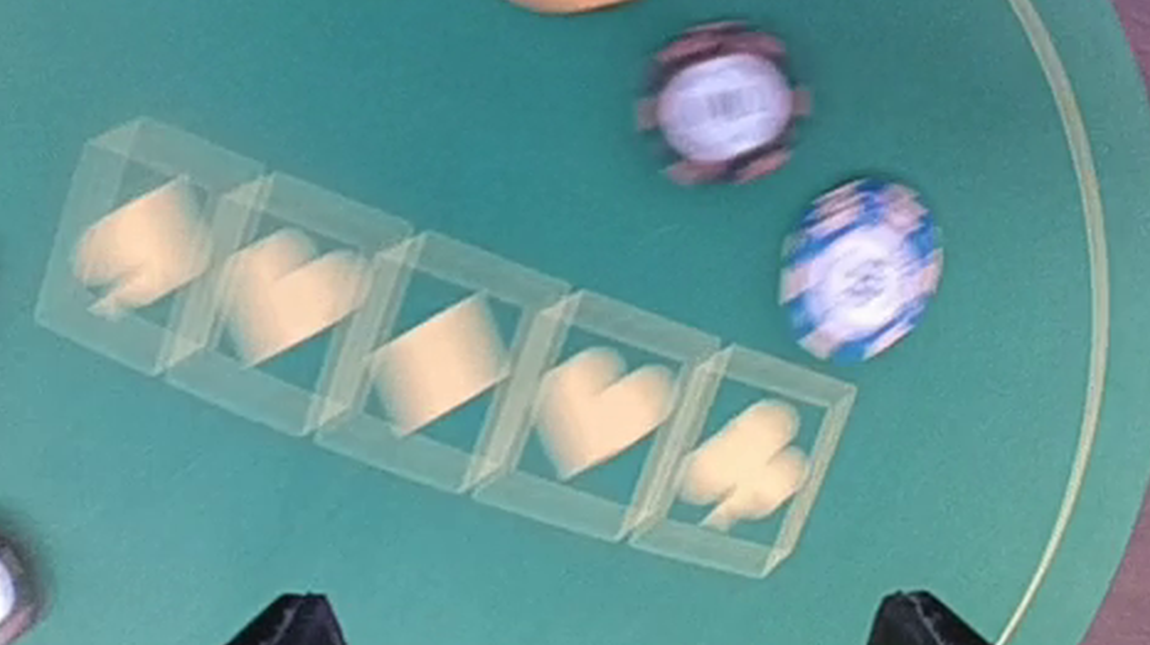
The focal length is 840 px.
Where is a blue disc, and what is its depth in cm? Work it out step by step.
Pixel: (860, 259)
Endpoints: (823, 194), (895, 340)
Size in the image = √((895 − 823)² + (340 − 194)²) = 163 px
Physical size ≈ 4.6 cm
Distance = focal length × physical size / size in the image = 840 × 4.6 / 163 = 23.7 cm
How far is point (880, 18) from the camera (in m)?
0.240
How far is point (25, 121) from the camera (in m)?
0.211
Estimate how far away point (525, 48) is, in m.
0.228
